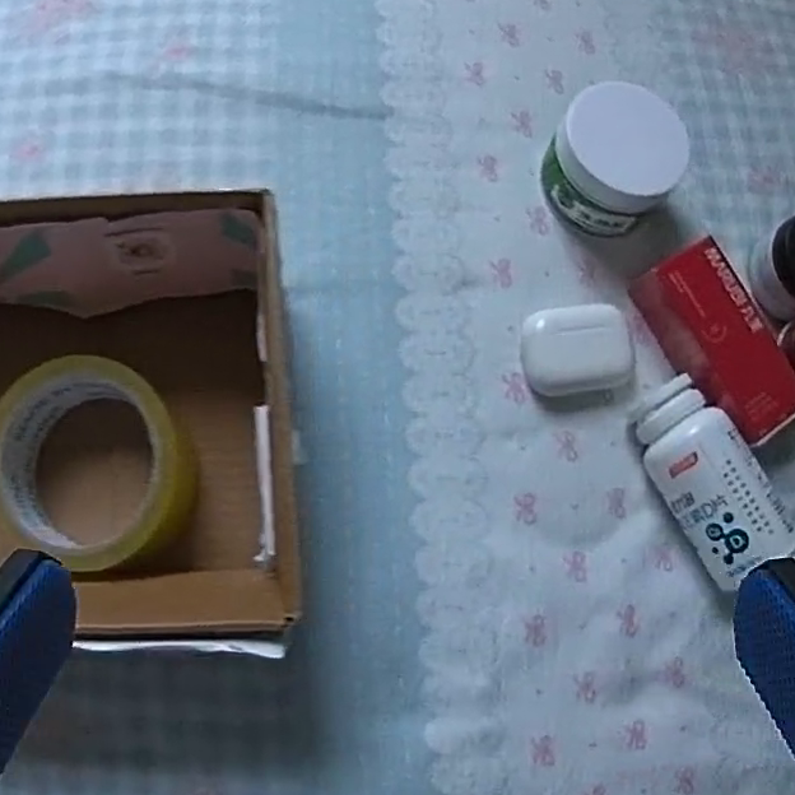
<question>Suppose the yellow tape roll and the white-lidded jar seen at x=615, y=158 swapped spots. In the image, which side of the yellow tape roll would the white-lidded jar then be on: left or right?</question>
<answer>left</answer>
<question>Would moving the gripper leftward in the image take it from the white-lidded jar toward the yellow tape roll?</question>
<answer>yes</answer>
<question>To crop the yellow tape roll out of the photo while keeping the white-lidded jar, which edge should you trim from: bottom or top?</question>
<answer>bottom</answer>
